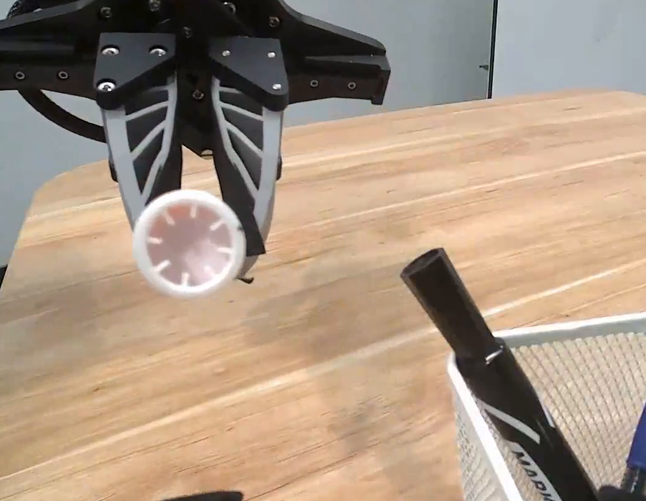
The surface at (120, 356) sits thirty-nine centimetres from the camera.
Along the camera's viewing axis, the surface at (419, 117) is eighty-five centimetres out.
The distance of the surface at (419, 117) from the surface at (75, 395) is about sixty-three centimetres.
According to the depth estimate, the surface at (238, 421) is thirty-two centimetres from the camera.
